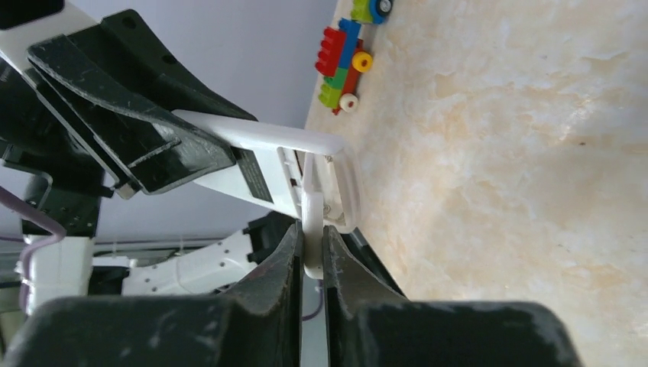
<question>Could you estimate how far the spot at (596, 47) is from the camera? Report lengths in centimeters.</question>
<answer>Looking through the camera, the spot at (596, 47) is about 24.1cm away.</answer>
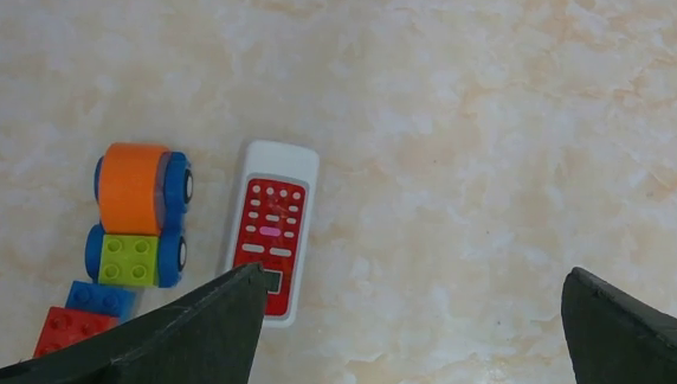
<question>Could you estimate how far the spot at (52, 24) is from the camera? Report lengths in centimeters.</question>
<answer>Looking through the camera, the spot at (52, 24) is about 41.4cm away.</answer>
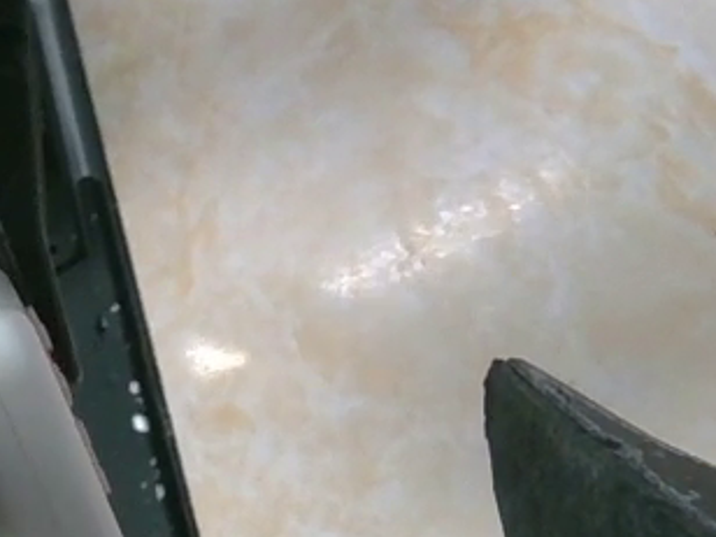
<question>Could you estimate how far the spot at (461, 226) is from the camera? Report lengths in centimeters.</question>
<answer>Looking through the camera, the spot at (461, 226) is about 44.7cm away.</answer>
